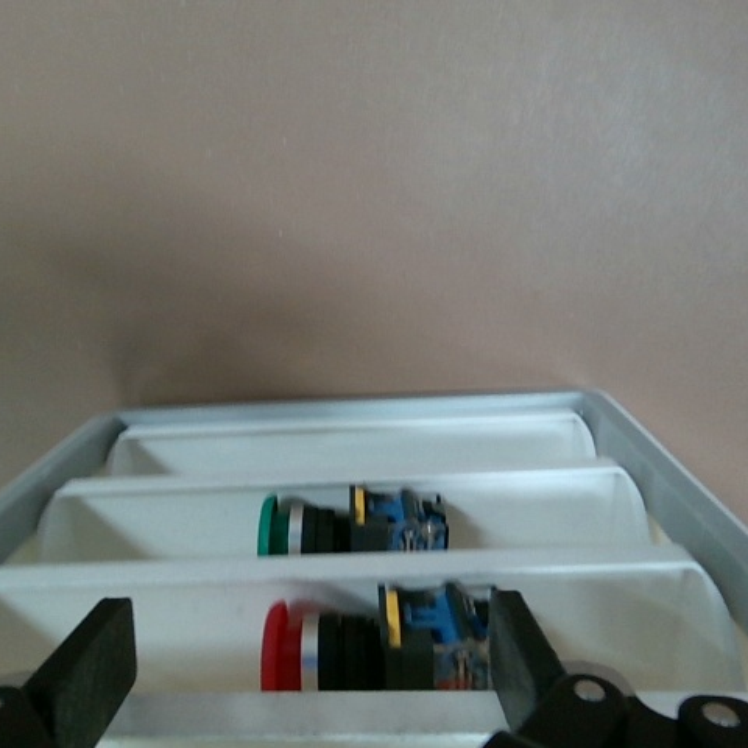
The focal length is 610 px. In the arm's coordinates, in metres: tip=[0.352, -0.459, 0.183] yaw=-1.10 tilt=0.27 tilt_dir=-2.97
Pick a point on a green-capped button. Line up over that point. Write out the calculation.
Green-capped button: pixel (349, 525)
Spot straight below the gripper: (361, 377)
Gap right in the image ~ 0.002 m
Gap up in the image ~ -0.028 m
Image right, in the arm's axes = (cos(yaw), sin(yaw)) = (cos(-1.10), sin(-1.10)) = (0.454, -0.891)
Image up, in the arm's axes = (-sin(yaw), cos(yaw)) = (0.891, 0.454)
Move = gap right * image right + gap up * image up = 0.002 * (0.454, -0.891) + (-0.028) * (0.891, 0.454) = (-0.024, -0.014) m
Target = tip + move = (0.352, -0.459) + (-0.024, -0.014) = (0.328, -0.473) m
Distance to move = sqrt((-0.024)**2 + (-0.014)**2) = 0.028 m
Lined up before moving (within 0.02 m)? 0.028 >= 0.02, so no
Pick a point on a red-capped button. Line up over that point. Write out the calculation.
Red-capped button: pixel (365, 642)
Spot straight below the gripper: (361, 377)
Gap right in the image ~ 0.012 m
Gap up in the image ~ -0.025 m
Image right, in the arm's axes = (cos(yaw), sin(yaw)) = (cos(-1.10), sin(-1.10)) = (0.454, -0.891)
Image up, in the arm's axes = (-sin(yaw), cos(yaw)) = (0.891, 0.454)
Move = gap right * image right + gap up * image up = 0.012 * (0.454, -0.891) + (-0.025) * (0.891, 0.454) = (-0.017, -0.022) m
Target = tip + move = (0.352, -0.459) + (-0.017, -0.022) = (0.335, -0.481) m
Distance to move = sqrt((-0.017)**2 + (-0.022)**2) = 0.028 m
Lined up before moving (within 0.02 m)? 0.028 >= 0.02, so no
